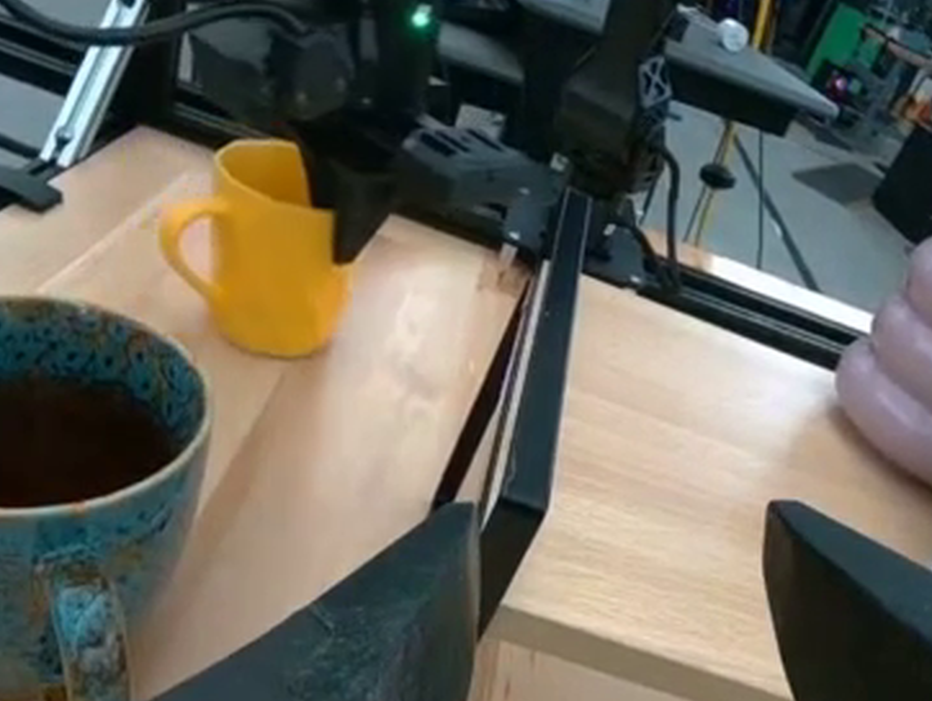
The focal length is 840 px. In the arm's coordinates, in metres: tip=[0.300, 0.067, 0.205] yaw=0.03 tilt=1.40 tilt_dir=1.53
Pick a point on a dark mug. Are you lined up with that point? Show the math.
Dark mug: pixel (6, 411)
Where the gripper would land if lowered vertically: below the picture
Error right in the picture ~ -0.154 m
Error up in the picture ~ 0.152 m
Picture right, in the arm's axes = (cos(yaw), sin(yaw)) = (cos(0.03), sin(0.03)) = (1.000, 0.030)
Picture up, in the arm's axes = (-sin(yaw), cos(yaw)) = (-0.030, 1.000)
Move = error right * picture right + error up * picture up = -0.154 * (1.000, 0.030) + 0.152 * (-0.030, 1.000) = (-0.159, 0.147) m
New position = tip + move = (0.300, 0.067) + (-0.159, 0.147) = (0.141, 0.214) m
Distance to move = sqrt((-0.159)**2 + 0.147**2) = 0.217 m
Lined up (within 0.02 m)? 0.217 >= 0.02, so no
